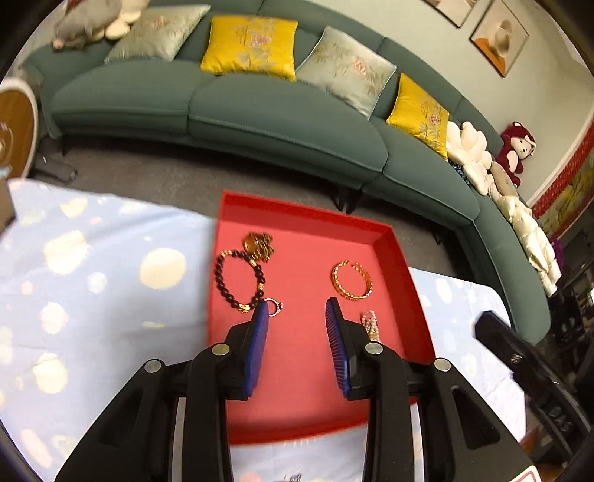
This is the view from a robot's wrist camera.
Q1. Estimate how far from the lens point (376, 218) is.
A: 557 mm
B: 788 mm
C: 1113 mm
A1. C

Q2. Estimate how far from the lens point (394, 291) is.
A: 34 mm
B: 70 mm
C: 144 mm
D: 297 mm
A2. D

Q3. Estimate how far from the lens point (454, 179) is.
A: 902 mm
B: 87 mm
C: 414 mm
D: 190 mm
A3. A

